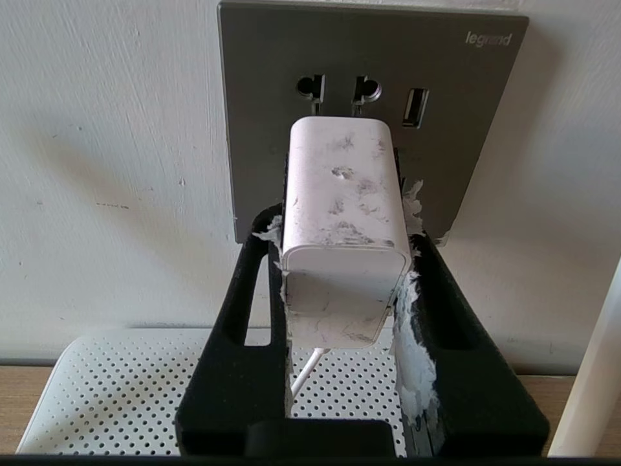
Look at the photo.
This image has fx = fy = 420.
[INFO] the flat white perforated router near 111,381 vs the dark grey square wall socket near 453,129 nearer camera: The dark grey square wall socket.
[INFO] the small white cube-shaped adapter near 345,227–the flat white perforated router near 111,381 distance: 6.2 in.
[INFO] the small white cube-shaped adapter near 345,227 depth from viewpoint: 3.9 in.
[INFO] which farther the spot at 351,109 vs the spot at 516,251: The spot at 516,251.
